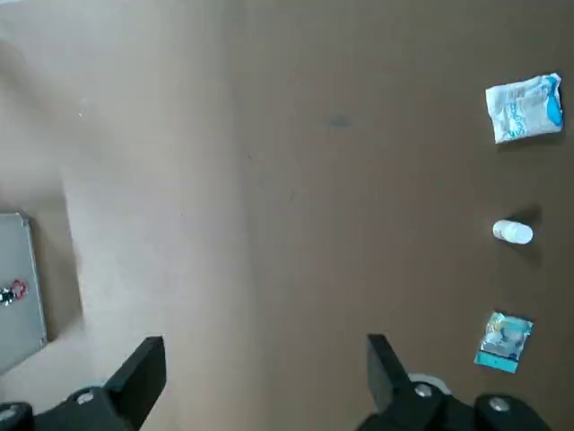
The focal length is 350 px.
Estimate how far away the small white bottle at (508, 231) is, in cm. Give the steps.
Actual span ≈ 6.1 cm
Opposite edges: (492, 228), (532, 236)
Span in pixels = √((532 − 492)² + (236 − 228)²) = 41 px
Depth = focal length × actual span / span in pixels = 350 × 6.1 / 41 = 52.1 cm
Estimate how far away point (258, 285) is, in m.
0.609
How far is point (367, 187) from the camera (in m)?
0.584
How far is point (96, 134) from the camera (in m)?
0.590
